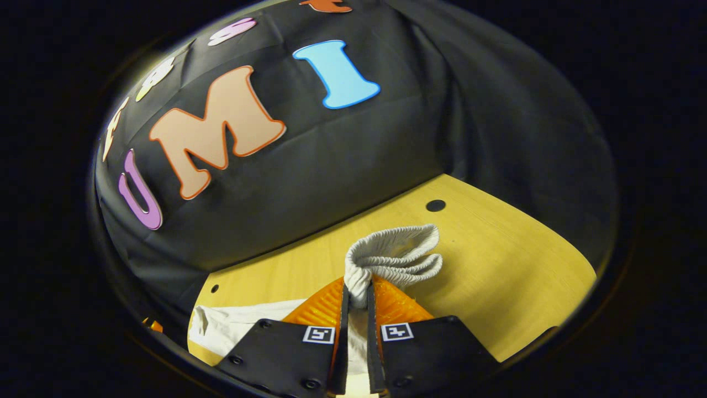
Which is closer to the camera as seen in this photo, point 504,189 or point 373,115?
point 373,115

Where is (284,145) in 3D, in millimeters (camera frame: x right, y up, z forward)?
(-176, 165, 401)

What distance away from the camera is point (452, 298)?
0.21m

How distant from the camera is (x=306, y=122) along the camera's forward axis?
1.281 feet

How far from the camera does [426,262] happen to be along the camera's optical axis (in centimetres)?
18.1

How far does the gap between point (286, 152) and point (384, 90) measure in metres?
0.34

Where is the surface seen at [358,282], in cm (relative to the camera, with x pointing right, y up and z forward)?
(0.3, -6.6, 11.9)

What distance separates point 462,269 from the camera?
0.25 metres

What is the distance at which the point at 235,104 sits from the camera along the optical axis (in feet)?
0.99

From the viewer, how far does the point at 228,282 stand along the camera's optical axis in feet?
1.45

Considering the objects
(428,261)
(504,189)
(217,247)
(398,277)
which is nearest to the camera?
(398,277)

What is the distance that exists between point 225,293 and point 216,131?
55.4cm

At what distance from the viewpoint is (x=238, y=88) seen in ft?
0.93

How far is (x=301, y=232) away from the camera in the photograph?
53.8 centimetres

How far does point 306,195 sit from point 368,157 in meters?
0.21

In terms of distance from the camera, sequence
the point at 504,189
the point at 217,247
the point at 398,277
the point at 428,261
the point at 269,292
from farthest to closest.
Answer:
1. the point at 504,189
2. the point at 217,247
3. the point at 269,292
4. the point at 428,261
5. the point at 398,277

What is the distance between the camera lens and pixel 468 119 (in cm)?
53.1

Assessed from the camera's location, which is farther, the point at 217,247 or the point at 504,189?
the point at 504,189

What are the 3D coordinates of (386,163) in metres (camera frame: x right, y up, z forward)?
(0.092, 0.131, 0.494)

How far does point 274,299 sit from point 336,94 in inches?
23.85

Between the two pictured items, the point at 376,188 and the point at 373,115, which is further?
the point at 376,188

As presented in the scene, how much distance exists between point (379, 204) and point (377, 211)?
0.04 m

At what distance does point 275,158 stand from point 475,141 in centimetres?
74.5
